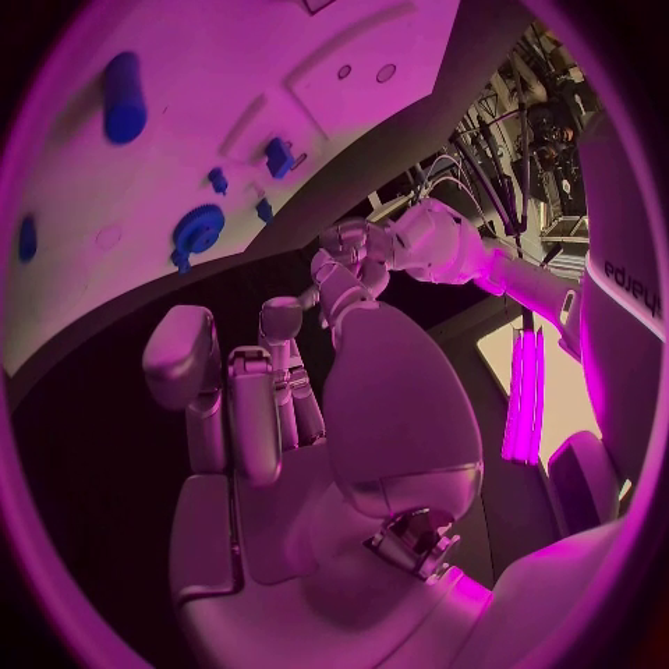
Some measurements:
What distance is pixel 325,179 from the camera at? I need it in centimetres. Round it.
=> ~29 centimetres
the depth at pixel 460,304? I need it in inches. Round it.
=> ~101 inches
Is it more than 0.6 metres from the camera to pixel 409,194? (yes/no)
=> Yes
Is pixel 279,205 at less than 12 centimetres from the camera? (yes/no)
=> No
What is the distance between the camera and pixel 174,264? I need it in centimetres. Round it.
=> ~17 centimetres
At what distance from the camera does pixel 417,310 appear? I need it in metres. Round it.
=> ~2.74 metres
